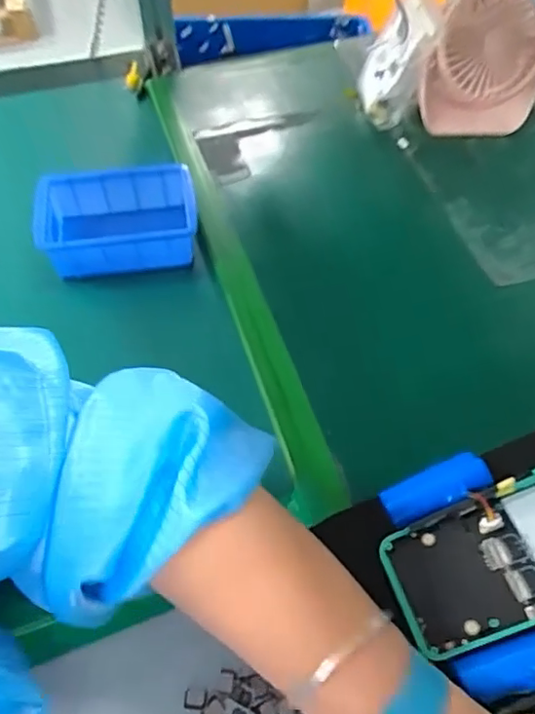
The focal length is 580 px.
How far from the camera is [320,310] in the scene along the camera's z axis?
731mm

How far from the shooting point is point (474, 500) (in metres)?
0.357

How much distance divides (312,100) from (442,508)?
54.1 cm

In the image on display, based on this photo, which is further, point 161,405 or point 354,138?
point 354,138

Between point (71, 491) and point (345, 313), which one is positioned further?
point (345, 313)

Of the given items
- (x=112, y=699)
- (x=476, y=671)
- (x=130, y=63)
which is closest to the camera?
(x=476, y=671)

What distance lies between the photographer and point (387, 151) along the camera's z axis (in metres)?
0.658

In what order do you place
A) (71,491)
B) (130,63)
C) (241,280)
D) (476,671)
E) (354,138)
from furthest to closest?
(130,63)
(354,138)
(241,280)
(476,671)
(71,491)

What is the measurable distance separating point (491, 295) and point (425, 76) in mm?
256

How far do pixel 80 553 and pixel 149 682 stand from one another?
0.567ft

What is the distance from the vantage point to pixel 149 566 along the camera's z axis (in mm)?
248

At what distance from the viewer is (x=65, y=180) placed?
0.564m

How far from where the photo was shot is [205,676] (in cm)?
37.4

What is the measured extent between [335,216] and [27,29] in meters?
1.908

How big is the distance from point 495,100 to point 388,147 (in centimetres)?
12.0

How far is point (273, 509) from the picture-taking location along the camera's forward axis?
29.0 centimetres

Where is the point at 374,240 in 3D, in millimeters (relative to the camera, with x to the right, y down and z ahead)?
(127, -138, 687)

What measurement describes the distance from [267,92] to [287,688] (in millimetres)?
642

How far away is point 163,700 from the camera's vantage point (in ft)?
1.208

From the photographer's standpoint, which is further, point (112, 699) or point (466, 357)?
point (466, 357)

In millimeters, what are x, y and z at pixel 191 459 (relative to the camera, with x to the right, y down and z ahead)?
(-34, 45, 258)

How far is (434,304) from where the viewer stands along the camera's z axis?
2.317ft

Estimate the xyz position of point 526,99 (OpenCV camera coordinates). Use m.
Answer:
(0.278, -0.276, 0.623)
